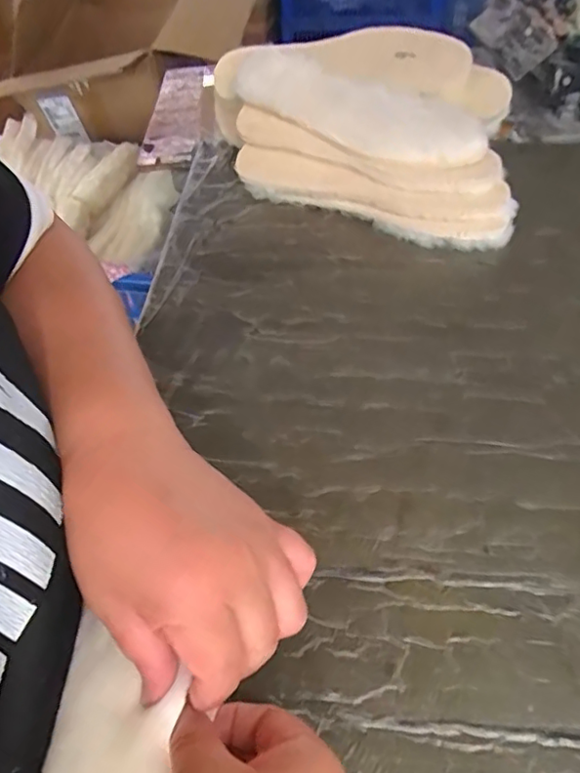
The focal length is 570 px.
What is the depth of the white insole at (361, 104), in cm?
59.6
